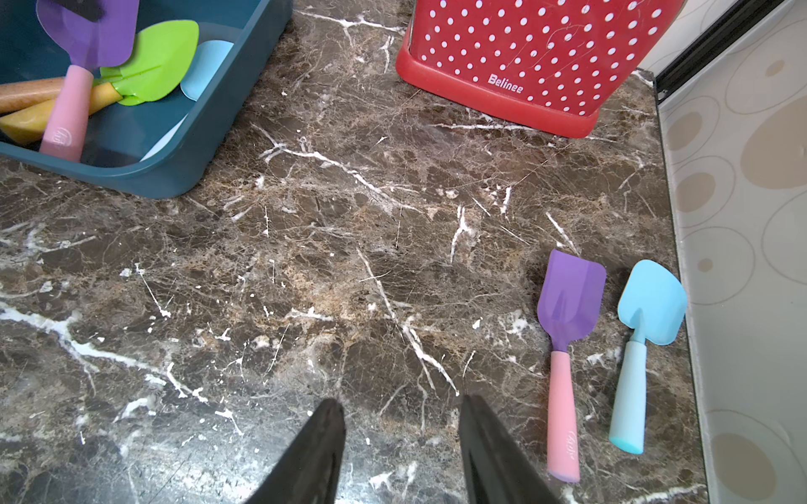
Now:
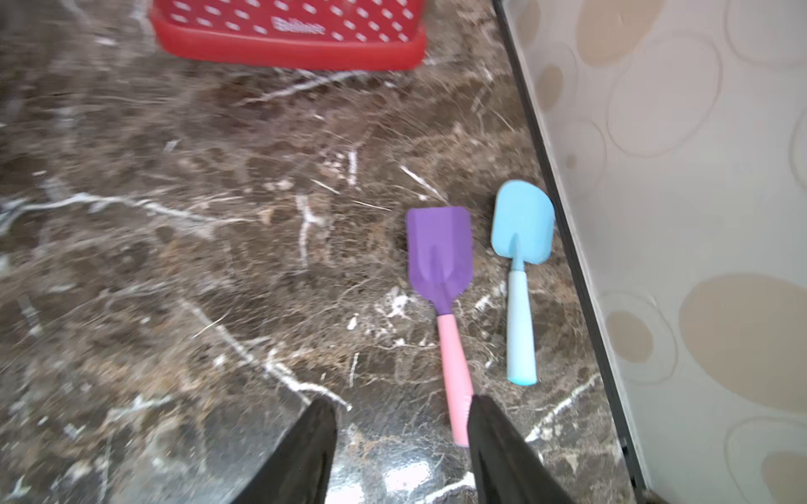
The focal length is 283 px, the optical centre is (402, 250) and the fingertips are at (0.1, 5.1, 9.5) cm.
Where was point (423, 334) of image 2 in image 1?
[534, 361]
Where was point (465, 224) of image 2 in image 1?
[599, 281]
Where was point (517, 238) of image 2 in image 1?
[642, 314]
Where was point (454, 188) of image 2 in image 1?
[589, 247]
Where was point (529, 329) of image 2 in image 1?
[643, 401]
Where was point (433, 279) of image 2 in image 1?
[554, 317]
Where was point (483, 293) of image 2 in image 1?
[597, 350]
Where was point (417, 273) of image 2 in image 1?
[543, 306]
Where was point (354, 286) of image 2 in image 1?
[485, 294]
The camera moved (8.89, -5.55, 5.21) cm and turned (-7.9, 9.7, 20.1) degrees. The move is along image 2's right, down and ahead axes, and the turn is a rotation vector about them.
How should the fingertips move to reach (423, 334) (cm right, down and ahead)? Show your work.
In image 1: (534, 361)
Lens distortion: small
With the camera's turn undone = (534, 361) rotated by (7.9, -9.7, -20.1) degrees = (497, 274)
Disparity in x = 497 - 423 = 74 px
Pixels from centre = 497 - 402 = 95 px
Depth = (focal length · move right - pixels from centre · move ahead) / disparity = (283 · 8.89 - 95 · 5.21) / 74 = (2515.87 - 494.95) / 74 = 2020.92 / 74 = 27.3 cm
Right of the camera ≈ 2.1 cm
Down from the camera ≈ 7.6 cm
Offset = (right, down, depth) - fingertips = (2.1, 7.6, 27.3) - (0.1, 5.1, 9.5) = (2.0, 2.5, 17.8) cm
Is that point where the fingertips would close? no
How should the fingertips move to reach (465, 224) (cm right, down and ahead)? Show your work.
In image 1: (599, 281)
Lens distortion: small
With the camera's turn undone = (599, 281) rotated by (7.9, -9.7, -20.1) degrees = (529, 186)
Disparity in x = 529 - 465 = 64 px
Pixels from centre = 529 - 402 = 127 px
Depth = (focal length · move right - pixels from centre · move ahead) / disparity = (283 · 8.89 - 127 · 5.21) / 64 = (2515.87 - 661.67) / 64 = 1854.2 / 64 = 29.0 cm
Right of the camera = (x - centre x) · depth / focal length = (465 - 402) · 29.0 / 283 = 6.5 cm
Down from the camera = (y - centre y) · depth / focal length = (224 - 250) · 29.0 / 283 = -2.7 cm
Offset = (right, down, depth) - fingertips = (6.5, -2.7, 29.0) - (0.1, 5.1, 9.5) = (6.4, -7.8, 19.5) cm
Is that point where the fingertips would close? no
